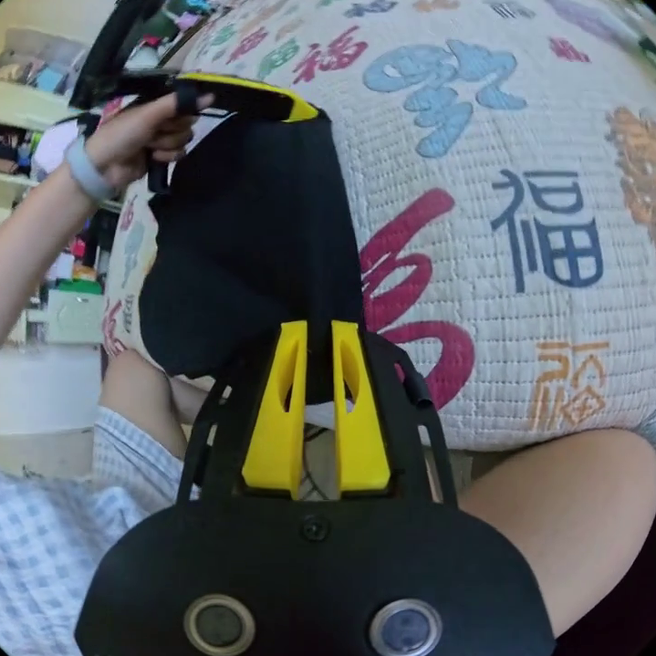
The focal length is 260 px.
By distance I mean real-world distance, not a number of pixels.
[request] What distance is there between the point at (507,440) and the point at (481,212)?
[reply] 18.4 cm
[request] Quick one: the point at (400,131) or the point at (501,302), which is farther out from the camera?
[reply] the point at (400,131)
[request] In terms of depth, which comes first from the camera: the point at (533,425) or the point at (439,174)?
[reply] the point at (533,425)
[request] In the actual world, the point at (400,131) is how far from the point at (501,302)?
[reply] 18.1 cm
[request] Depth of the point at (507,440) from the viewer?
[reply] 17.2 cm
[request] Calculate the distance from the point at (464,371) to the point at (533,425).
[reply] 7.5 cm
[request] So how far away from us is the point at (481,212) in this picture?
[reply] 16.5 cm
